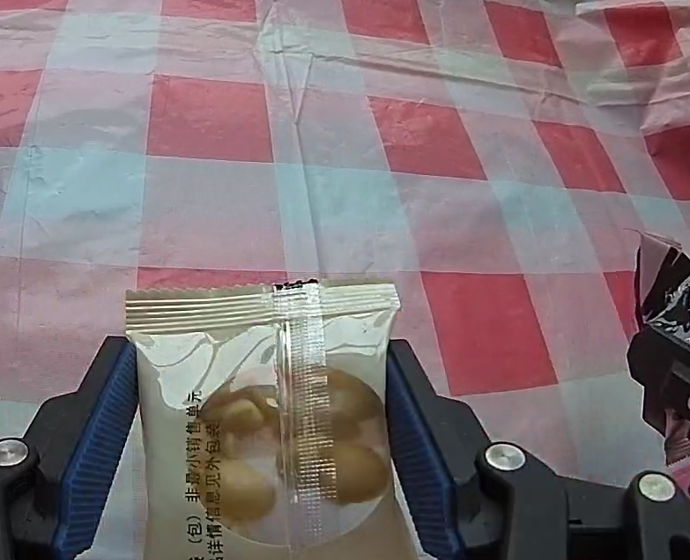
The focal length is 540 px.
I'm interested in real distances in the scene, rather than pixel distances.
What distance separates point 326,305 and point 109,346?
0.049 metres

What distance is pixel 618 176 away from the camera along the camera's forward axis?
1.045ft

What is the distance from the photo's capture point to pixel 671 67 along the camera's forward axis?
347 mm

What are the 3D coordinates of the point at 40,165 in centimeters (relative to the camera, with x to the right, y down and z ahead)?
(-12.5, -4.6, 19.6)

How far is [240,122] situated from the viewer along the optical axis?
24.2cm

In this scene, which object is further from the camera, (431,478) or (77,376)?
(77,376)

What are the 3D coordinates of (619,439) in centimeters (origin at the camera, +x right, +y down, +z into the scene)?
(12.5, 7.4, 21.6)

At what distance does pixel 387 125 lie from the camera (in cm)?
27.3

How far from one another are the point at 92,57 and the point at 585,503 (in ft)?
0.895

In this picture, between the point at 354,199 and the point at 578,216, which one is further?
the point at 578,216

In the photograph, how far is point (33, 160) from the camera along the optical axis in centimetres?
19.6

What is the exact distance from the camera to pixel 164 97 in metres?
0.236

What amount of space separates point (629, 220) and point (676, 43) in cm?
17.8

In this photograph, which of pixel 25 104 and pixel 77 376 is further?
pixel 25 104

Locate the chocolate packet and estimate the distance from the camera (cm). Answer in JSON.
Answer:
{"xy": [672, 298], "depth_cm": 16.4}

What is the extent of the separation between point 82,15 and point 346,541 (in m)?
0.288

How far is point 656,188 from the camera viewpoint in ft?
1.081

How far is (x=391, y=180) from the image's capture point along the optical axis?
0.252 m

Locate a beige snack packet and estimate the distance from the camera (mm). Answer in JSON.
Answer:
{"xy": [271, 447], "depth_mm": 106}
